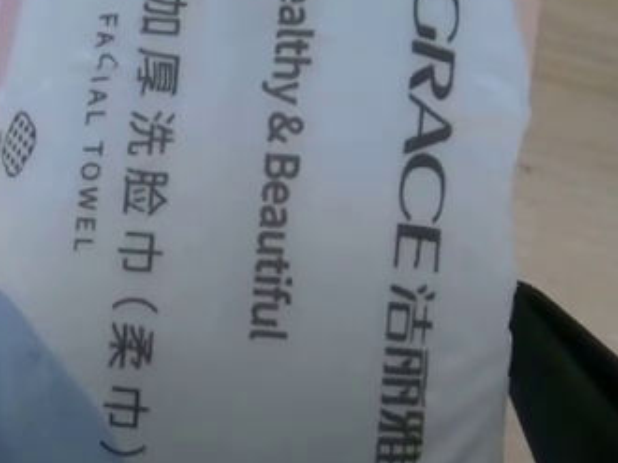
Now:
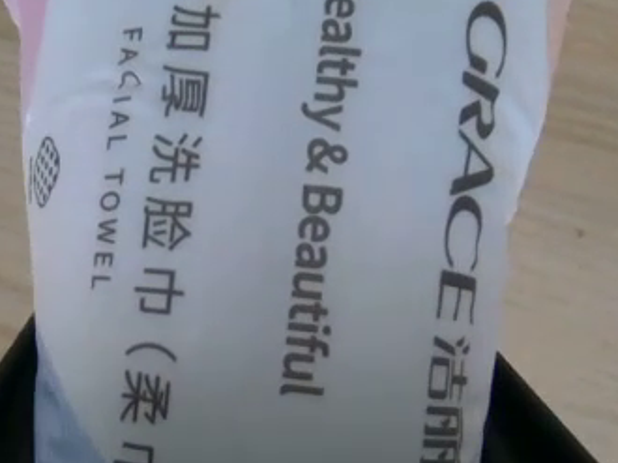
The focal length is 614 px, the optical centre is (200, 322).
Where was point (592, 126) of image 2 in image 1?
[541, 62]
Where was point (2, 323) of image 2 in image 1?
out of view
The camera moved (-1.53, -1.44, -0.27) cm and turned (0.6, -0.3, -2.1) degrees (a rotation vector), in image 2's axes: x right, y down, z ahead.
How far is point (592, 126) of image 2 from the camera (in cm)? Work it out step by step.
In image 1: (541, 62)
Lens distortion: small
Without the rotation = (541, 62) rotated by (-0.6, 0.3, 2.1) degrees = (553, 81)
Disparity in y = 81 - 126 = -45 px
Pixels from centre = 81 - 322 = -241 px
Depth = (focal length × move down - pixels from centre × move ahead) / disparity = (614 × (-1.44) - (-241) × (-0.27)) / (-45) = (-884.16 - 65.07) / (-45) = -949.23 / (-45) = 21.1 cm
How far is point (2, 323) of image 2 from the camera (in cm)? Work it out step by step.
In image 1: out of view, so can't triangulate
Depth ≈ 20.4 cm
